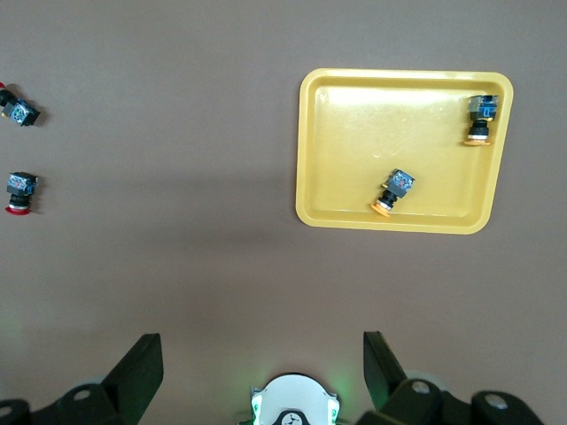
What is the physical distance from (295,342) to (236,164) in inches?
15.00

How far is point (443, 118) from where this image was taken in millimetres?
568

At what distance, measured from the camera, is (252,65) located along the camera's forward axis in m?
0.572

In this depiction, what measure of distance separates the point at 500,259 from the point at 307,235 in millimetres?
354

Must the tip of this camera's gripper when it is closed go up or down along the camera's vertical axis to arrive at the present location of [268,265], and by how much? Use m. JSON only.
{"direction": "down", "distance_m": 0.040}

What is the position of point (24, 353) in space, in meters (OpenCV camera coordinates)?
(-0.598, 0.320, 0.778)

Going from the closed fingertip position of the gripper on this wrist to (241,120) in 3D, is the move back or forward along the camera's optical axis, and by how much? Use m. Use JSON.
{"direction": "forward", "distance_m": 0.434}

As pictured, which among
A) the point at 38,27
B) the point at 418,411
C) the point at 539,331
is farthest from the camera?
the point at 539,331

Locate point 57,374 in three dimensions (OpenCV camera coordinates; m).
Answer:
(-0.529, 0.371, 0.786)

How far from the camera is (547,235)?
0.602 meters

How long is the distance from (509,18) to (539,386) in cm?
68.9

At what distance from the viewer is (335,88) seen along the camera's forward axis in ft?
1.874

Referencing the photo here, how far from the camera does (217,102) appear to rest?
1.945 feet

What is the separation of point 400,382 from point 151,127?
0.612 metres

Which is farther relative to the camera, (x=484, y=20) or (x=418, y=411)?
(x=484, y=20)

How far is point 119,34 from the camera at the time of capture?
0.576 m

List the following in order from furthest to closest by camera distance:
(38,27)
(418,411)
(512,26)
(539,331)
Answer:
(539,331), (38,27), (512,26), (418,411)

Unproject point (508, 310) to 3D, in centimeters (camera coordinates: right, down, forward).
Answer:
(42.4, 18.4, 64.7)

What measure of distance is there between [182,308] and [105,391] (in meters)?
0.633

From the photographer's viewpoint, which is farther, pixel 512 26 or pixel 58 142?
pixel 58 142

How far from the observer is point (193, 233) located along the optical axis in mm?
661

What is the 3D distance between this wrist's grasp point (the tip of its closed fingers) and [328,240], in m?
0.486

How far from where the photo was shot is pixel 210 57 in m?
0.574

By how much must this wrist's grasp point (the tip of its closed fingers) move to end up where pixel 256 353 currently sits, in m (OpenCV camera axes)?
(-0.051, 0.236, 0.558)

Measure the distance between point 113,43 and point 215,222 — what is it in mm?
355

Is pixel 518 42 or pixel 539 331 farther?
pixel 539 331

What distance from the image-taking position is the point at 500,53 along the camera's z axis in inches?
21.03
